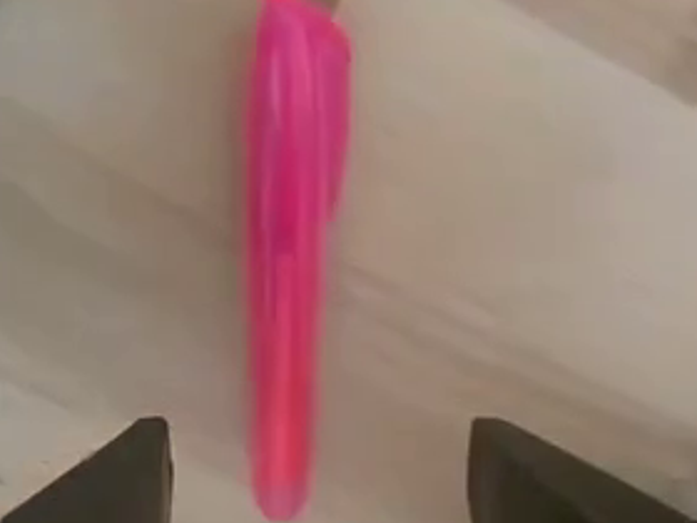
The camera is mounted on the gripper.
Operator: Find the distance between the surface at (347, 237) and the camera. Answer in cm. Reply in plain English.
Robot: The surface at (347, 237) is at a depth of 13.4 cm.
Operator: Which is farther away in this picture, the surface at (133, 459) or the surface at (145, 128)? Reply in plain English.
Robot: Of the pair the surface at (133, 459) and the surface at (145, 128), the one farther out is the surface at (145, 128).
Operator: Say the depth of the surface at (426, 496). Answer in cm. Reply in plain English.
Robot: As far as I can tell, the surface at (426, 496) is 15.0 cm from the camera.
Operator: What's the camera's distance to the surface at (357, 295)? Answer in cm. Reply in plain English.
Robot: The surface at (357, 295) appears at a camera distance of 13.7 cm.
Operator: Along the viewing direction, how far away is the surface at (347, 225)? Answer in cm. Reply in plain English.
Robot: The camera depth at the surface at (347, 225) is 13.3 cm.
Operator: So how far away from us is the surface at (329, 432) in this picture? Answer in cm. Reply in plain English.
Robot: The camera depth at the surface at (329, 432) is 14.4 cm.
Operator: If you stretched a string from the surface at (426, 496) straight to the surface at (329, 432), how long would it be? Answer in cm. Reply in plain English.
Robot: As the crow flies, the surface at (426, 496) to the surface at (329, 432) is 2.3 cm.
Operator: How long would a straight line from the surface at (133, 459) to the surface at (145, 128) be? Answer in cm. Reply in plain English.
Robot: A straight line from the surface at (133, 459) to the surface at (145, 128) would be 5.8 cm long.
